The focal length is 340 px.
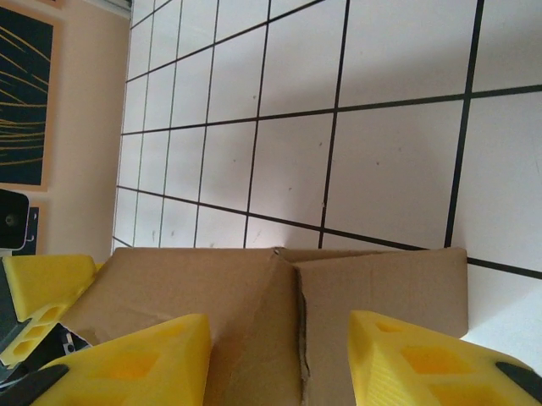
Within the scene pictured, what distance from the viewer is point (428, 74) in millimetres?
222

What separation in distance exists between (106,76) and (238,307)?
0.753 meters

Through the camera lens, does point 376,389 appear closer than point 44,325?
Yes

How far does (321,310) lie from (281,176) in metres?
0.225

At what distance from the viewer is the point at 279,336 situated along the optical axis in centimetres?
9.4

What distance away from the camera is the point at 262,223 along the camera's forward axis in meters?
0.338

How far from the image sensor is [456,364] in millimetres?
65

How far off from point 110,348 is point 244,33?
1.244ft

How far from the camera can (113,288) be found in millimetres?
167

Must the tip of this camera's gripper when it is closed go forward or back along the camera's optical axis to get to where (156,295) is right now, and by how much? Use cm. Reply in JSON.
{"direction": "forward", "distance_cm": 4.4}

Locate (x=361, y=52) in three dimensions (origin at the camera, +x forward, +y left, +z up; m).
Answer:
(0.261, -0.071, 0.121)

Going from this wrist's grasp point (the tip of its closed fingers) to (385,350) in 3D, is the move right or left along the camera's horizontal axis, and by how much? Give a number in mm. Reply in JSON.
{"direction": "right", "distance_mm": 21}

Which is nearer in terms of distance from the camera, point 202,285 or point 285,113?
point 202,285

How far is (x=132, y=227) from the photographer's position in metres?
0.582

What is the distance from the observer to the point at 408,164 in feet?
0.756

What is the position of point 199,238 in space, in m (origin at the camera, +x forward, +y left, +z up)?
(0.422, 0.090, -0.040)

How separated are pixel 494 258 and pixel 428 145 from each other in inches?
3.17

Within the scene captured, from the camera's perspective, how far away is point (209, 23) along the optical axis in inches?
16.74

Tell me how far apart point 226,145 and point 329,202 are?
6.46 inches

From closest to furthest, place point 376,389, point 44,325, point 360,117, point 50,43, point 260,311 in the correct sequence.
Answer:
point 376,389 < point 260,311 < point 44,325 < point 360,117 < point 50,43

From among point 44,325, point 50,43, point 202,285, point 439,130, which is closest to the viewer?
point 202,285

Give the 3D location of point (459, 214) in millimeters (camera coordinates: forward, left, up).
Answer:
(206, -117, -5)

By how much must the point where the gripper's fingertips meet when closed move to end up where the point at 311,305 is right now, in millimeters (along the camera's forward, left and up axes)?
(8, -10, 5)

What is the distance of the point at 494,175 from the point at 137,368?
207mm

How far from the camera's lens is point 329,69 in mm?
284

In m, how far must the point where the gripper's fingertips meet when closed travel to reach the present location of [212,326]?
0.021

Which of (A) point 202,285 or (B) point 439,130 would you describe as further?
(B) point 439,130
